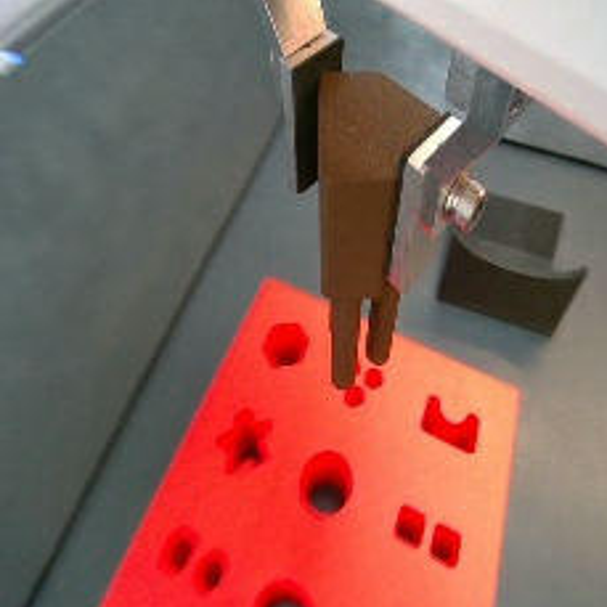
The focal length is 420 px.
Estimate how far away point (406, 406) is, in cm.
32.4
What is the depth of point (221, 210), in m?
0.481
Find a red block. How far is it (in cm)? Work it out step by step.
Location: (414, 457)
Edge pixels: (179, 452), (493, 593)
Apparent size = √((493 - 179)² + (593 - 452)²) = 344 px
Real size ≈ 22.7 cm
Distance from the camera = focal length × real size / apparent size = 420 × 22.7 / 344 = 27.7 cm
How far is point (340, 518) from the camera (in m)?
0.284
